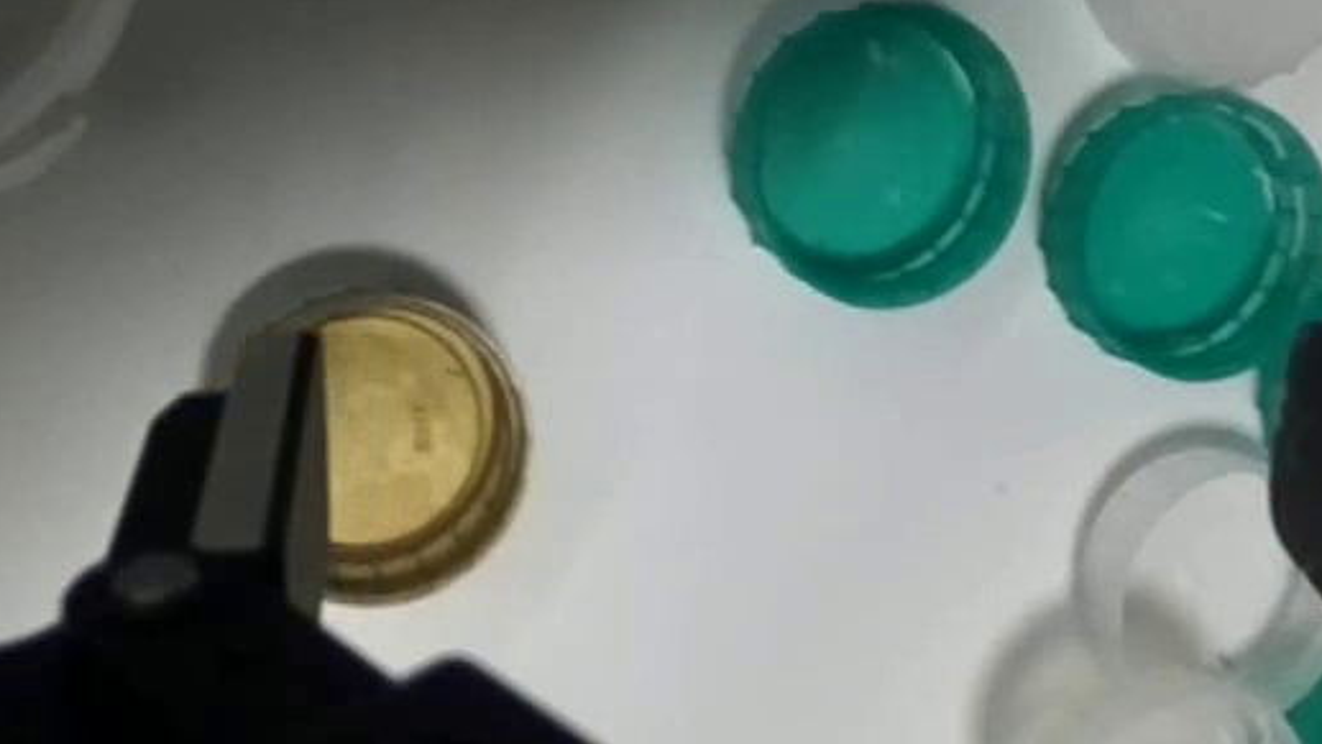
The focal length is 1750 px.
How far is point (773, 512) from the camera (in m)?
0.241
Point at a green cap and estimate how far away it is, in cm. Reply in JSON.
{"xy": [883, 134], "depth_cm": 23.6}
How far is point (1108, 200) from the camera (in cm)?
24.2
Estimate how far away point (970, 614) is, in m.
0.251
